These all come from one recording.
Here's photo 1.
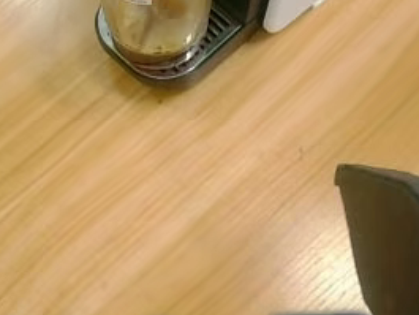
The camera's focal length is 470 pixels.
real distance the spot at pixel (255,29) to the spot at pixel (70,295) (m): 0.22
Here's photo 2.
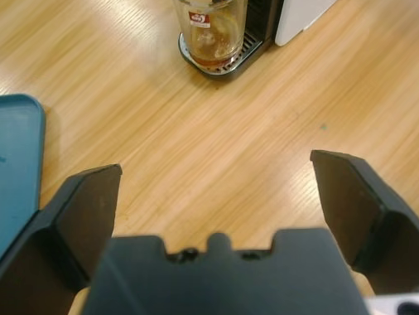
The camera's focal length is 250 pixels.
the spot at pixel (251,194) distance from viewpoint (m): 0.27
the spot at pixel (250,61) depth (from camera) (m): 0.31
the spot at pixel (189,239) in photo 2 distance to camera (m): 0.26
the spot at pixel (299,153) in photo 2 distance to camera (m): 0.28
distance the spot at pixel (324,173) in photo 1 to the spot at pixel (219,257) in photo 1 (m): 0.09
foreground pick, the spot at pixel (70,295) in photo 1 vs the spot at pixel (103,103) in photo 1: spot at pixel (70,295) in photo 1
